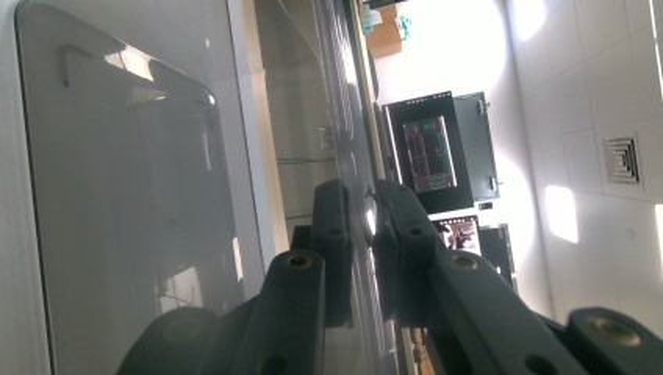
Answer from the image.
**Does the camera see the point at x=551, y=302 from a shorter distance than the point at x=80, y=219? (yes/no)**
no

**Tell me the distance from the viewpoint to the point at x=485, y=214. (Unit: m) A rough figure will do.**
3.7

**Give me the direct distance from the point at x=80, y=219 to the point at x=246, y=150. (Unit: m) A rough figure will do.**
0.2

